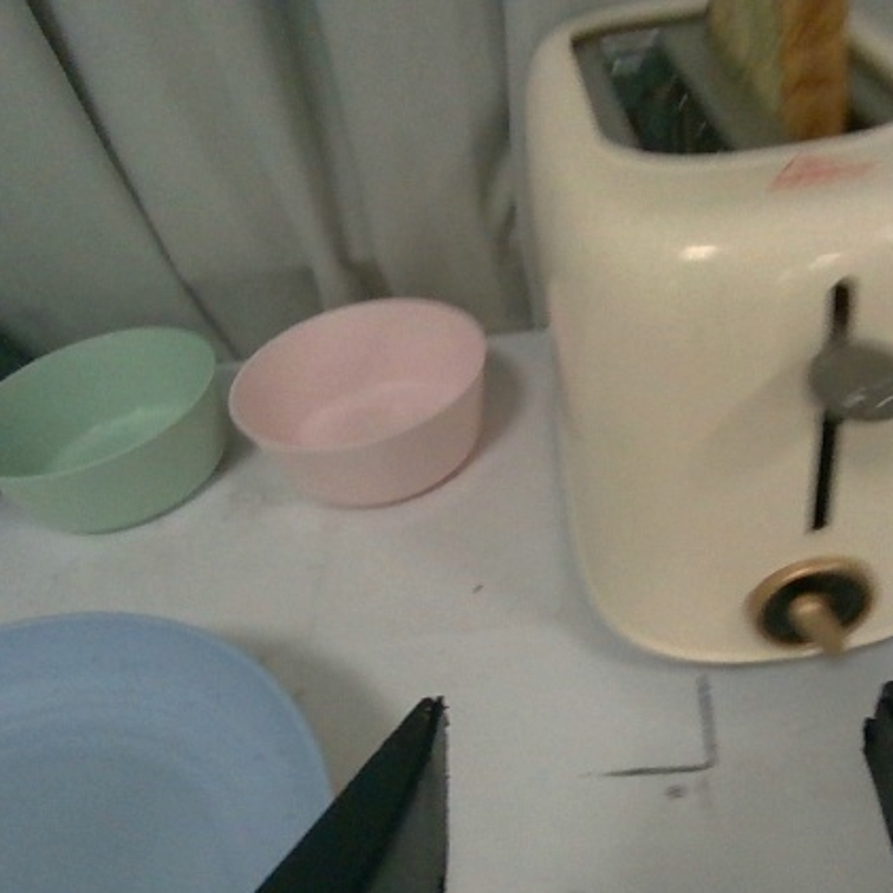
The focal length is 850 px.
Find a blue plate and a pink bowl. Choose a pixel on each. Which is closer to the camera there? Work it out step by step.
Blue plate: at (92, 779), depth ≈ 30.0 cm
Pink bowl: at (361, 397), depth ≈ 44.8 cm
Compare the depths: 30.0 < 44.8
Answer: blue plate
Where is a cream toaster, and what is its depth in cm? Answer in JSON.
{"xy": [785, 319], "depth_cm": 19.9}
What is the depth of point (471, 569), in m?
0.36
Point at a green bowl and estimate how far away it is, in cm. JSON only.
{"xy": [100, 433], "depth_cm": 45.2}
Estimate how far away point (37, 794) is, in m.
0.30
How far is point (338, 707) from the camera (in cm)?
31.6
